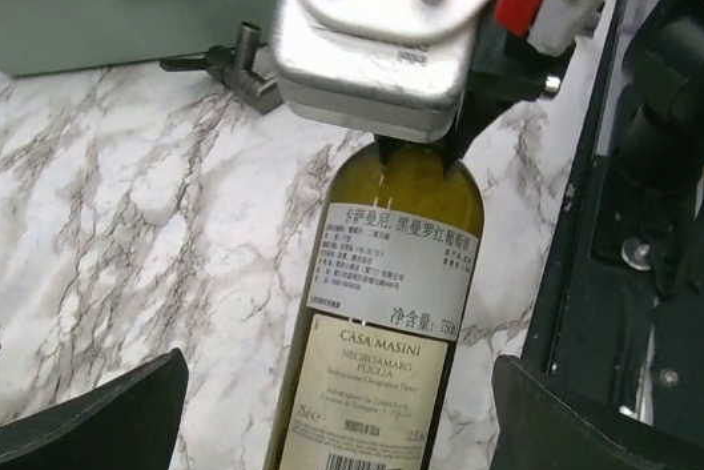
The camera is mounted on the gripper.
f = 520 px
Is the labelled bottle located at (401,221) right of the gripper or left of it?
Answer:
Right
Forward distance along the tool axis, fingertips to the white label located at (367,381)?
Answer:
Approximately 2.8 centimetres
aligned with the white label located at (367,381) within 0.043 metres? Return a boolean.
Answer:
False
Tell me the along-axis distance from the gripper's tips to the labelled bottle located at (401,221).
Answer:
Approximately 7.7 centimetres
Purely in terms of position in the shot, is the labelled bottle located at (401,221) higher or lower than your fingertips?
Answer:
Higher
